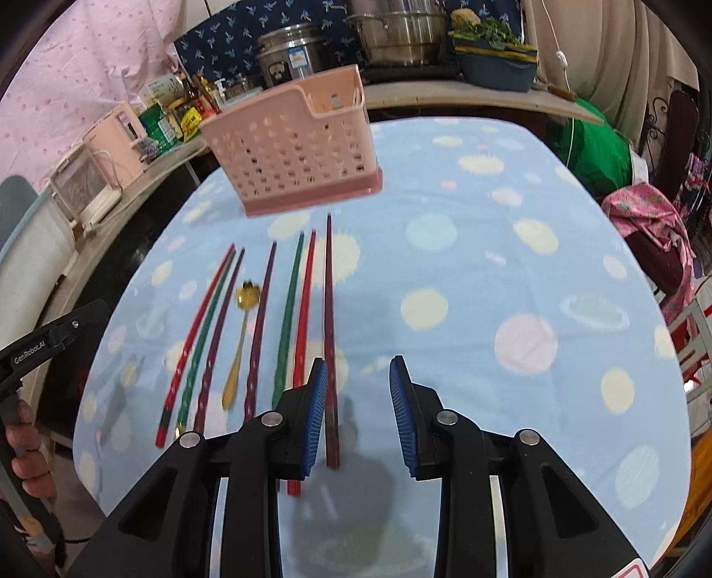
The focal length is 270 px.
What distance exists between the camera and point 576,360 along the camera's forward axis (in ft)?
0.47

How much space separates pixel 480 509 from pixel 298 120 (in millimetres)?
300

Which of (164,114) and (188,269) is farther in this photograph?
(164,114)

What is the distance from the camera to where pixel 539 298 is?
17.7 cm

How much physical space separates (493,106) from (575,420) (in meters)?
0.63

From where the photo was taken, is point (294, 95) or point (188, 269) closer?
point (294, 95)

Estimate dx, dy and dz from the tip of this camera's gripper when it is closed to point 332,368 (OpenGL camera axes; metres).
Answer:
(-0.019, -0.012, -0.055)

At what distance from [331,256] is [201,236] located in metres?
0.22

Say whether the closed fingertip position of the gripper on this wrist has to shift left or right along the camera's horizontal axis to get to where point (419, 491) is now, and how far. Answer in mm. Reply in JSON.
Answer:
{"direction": "right", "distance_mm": 34}

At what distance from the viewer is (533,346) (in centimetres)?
15.8

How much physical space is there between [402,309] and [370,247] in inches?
2.89

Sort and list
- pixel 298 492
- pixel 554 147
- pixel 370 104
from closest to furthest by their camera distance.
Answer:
1. pixel 298 492
2. pixel 370 104
3. pixel 554 147

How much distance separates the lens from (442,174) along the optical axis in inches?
11.68

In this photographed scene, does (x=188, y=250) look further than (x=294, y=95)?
Yes

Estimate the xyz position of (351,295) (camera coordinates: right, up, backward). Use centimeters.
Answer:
(-0.5, 0.2, -21.9)

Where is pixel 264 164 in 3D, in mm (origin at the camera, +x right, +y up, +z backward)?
(-104, 151, -270)

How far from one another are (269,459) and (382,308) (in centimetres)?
15.2

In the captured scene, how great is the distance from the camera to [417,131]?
39.7cm

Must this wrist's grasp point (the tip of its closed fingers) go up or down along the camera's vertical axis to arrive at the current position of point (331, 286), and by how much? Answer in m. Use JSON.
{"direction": "up", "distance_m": 0.047}

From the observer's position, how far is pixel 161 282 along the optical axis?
30.4 cm

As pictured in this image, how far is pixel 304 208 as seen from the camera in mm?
308

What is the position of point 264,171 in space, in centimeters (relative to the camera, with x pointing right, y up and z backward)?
(-10.7, 14.5, -27.9)

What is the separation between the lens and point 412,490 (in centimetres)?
12.8

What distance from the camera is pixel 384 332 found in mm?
193

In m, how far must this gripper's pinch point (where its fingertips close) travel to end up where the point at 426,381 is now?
0.06

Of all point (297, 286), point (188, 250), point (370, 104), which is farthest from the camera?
point (370, 104)

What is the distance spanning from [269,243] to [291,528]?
0.27 metres
